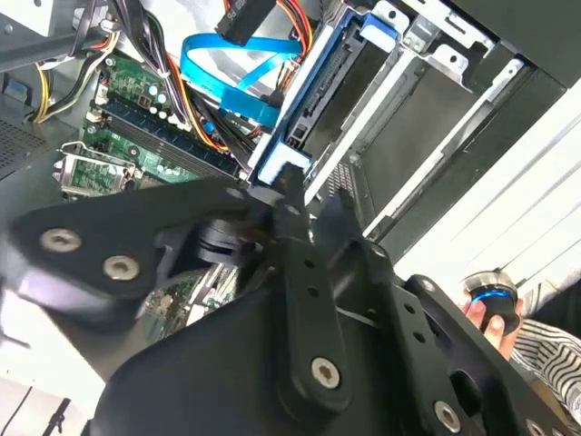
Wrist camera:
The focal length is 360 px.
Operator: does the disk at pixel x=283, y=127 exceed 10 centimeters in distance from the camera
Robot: Yes
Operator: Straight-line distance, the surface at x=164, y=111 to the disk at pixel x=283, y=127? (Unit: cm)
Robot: 17.4
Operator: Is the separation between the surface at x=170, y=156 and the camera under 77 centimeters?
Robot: Yes
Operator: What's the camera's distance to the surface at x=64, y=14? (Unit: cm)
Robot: 23.2
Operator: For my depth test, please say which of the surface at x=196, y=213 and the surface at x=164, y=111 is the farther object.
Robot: surface at x=164, y=111
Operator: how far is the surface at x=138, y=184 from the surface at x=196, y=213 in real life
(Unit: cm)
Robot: 31.7
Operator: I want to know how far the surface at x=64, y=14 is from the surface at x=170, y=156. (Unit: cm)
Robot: 14.4
